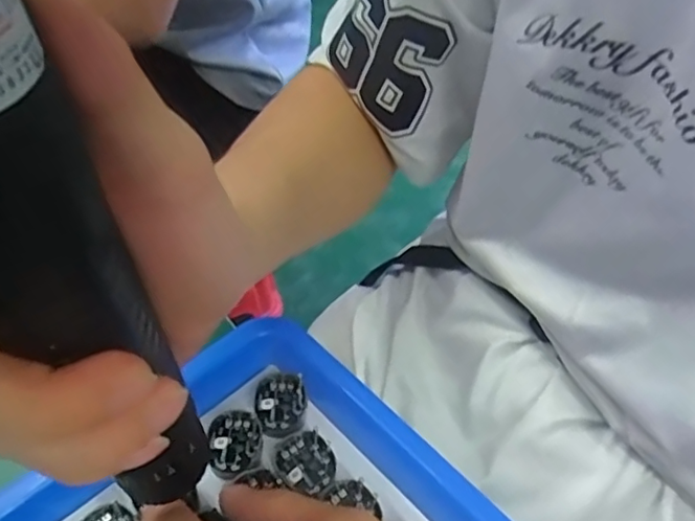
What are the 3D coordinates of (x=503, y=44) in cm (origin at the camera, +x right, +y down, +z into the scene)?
(6.9, -9.6, 27.2)

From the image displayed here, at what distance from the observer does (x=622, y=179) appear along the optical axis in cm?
26.2

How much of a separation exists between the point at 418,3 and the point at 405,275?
0.751ft

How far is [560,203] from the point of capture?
0.299 metres

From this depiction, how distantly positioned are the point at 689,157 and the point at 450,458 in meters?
0.213

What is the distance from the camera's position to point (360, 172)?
0.340 metres

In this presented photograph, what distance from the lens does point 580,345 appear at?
0.317m

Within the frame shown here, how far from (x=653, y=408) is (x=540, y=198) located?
111mm

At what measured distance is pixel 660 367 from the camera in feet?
0.925

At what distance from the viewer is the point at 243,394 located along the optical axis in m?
0.300

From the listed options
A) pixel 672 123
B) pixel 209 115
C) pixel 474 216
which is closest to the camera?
pixel 672 123

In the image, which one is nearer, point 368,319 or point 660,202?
point 660,202

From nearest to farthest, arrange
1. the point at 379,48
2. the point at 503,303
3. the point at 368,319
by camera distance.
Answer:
the point at 379,48
the point at 503,303
the point at 368,319

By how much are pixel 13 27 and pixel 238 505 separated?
0.189 metres

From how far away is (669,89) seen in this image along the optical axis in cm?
23.0

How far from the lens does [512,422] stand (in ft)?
1.174

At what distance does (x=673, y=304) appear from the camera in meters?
0.271

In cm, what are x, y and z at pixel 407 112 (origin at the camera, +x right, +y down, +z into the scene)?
(3.2, -7.9, 32.6)

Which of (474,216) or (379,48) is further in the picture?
(474,216)

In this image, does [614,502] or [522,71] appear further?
[614,502]

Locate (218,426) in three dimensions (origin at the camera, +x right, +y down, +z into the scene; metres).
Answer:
(-0.059, 0.075, 0.279)

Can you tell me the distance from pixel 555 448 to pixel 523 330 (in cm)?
7.1

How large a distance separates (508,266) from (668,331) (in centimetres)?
8.8
